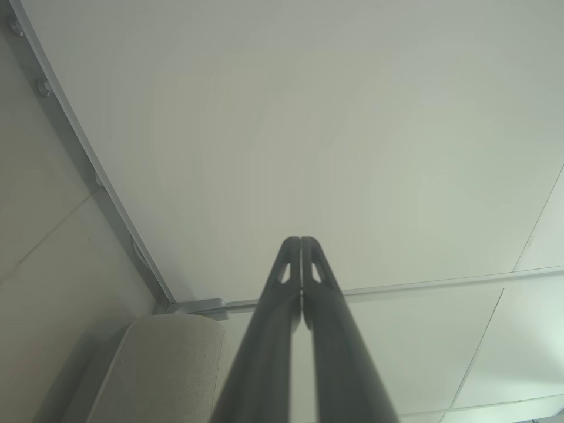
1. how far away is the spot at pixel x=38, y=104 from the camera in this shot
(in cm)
about 59.5 centimetres
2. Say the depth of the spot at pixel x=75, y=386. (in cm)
about 61.6 centimetres
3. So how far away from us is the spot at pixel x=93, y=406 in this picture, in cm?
about 50.5 centimetres
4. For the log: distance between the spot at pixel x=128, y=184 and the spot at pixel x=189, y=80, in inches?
about 12.1 inches
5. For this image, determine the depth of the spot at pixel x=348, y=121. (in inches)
about 23.1 inches
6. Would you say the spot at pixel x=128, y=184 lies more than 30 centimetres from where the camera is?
yes
